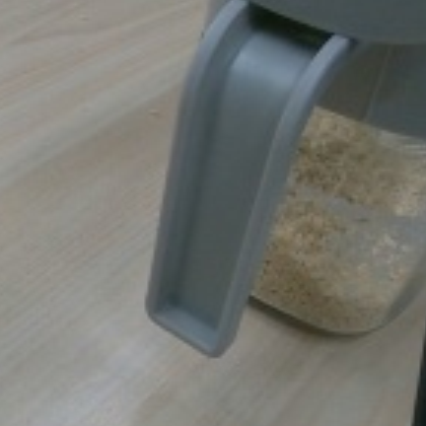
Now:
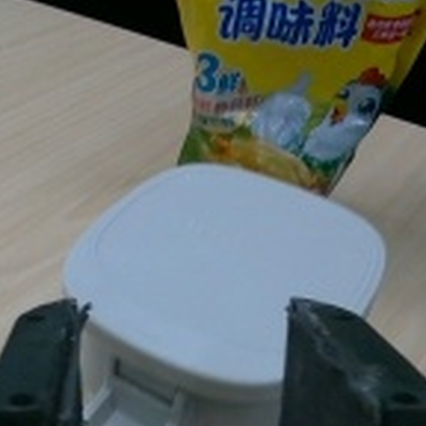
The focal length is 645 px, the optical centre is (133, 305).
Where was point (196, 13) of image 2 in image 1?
out of view
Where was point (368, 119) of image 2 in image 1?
out of view
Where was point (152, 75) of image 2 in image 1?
out of view
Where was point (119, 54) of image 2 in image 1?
out of view
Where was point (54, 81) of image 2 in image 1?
out of view
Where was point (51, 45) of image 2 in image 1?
out of view
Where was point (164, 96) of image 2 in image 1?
out of view
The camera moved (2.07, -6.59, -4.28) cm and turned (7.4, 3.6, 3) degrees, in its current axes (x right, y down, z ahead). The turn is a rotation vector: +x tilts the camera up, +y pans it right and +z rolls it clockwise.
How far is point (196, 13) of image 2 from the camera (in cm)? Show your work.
In image 1: out of view, so can't triangulate
Depth ≈ 31.8 cm
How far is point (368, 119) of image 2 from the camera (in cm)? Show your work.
In image 1: out of view, so can't triangulate
Depth ≈ 33.8 cm
